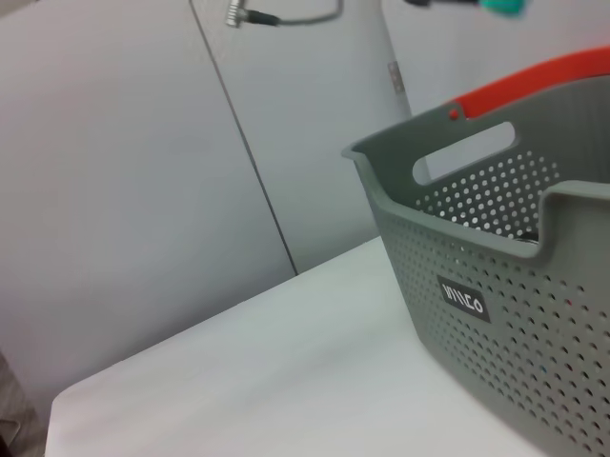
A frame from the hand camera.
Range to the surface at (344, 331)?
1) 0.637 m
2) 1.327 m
1
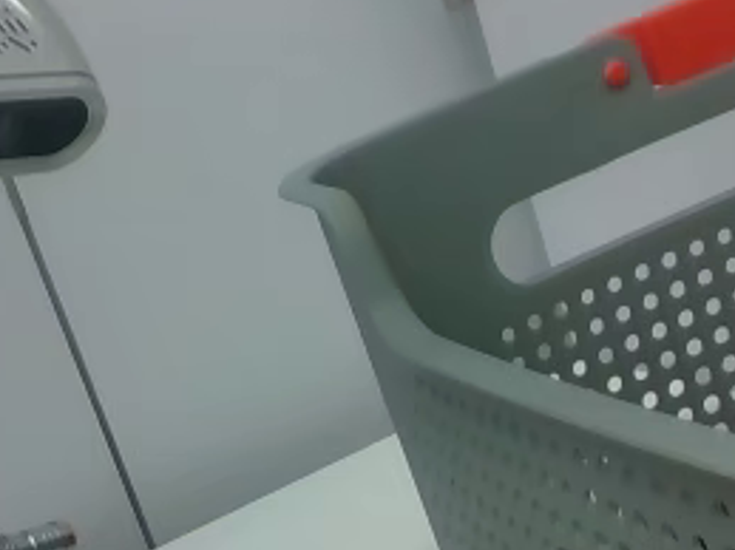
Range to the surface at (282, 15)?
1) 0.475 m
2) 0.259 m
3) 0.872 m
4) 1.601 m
3
